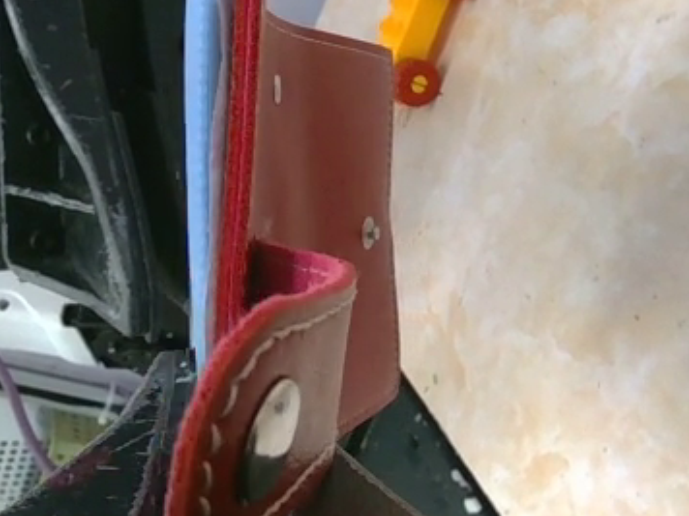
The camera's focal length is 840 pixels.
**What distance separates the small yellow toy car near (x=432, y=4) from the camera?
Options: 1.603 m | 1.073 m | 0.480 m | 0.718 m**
0.480 m

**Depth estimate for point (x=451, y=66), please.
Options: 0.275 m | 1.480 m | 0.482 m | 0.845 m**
0.482 m

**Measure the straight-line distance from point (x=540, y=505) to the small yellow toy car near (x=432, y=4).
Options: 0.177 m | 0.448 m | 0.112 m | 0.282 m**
0.282 m

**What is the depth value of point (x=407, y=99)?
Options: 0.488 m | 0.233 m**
0.488 m

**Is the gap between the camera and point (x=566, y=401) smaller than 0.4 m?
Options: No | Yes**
Yes

